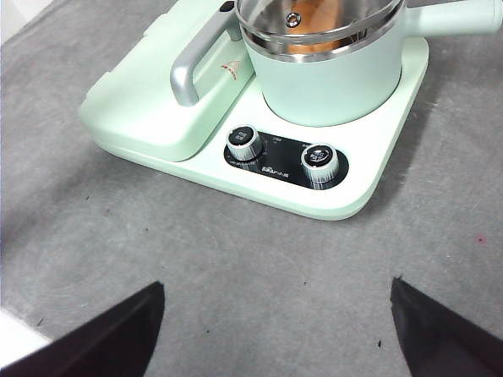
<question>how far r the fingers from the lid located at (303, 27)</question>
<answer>The fingertips are 289 mm from the lid located at (303, 27).</answer>
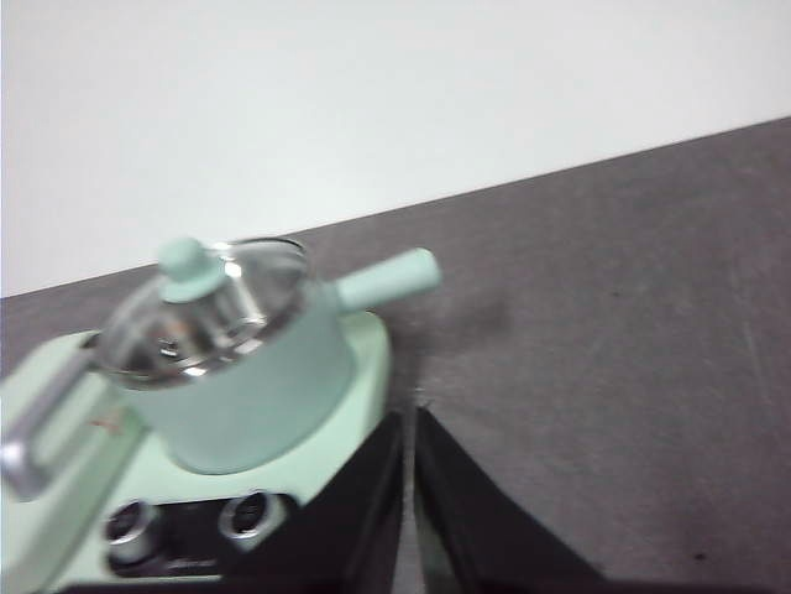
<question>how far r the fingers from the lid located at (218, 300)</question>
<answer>The fingertips are 283 mm from the lid located at (218, 300).</answer>
